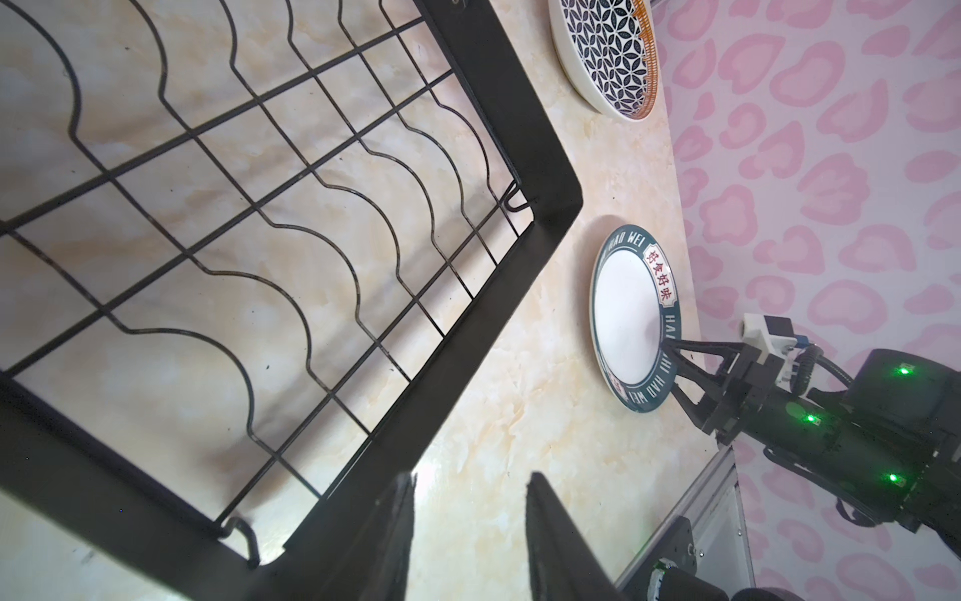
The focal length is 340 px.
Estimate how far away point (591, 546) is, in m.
0.335
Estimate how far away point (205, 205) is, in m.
0.161
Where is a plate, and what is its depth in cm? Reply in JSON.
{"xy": [635, 305], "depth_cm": 41.8}
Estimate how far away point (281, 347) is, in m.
0.178
